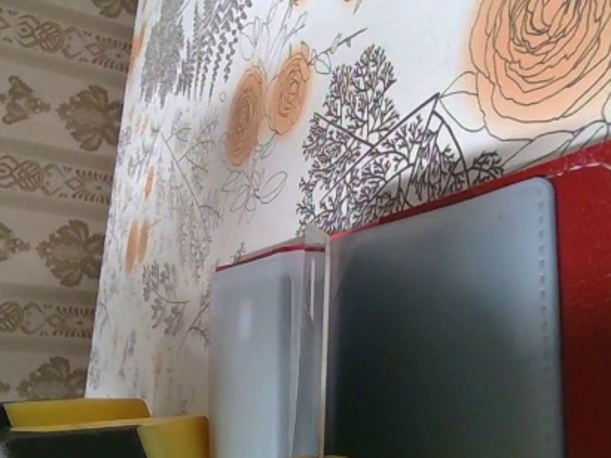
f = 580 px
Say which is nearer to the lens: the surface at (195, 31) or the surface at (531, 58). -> surface at (531, 58)
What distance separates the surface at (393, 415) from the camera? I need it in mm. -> 101
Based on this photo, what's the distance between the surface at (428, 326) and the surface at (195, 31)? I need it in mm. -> 272
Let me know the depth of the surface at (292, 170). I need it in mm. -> 179
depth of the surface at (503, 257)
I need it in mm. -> 83
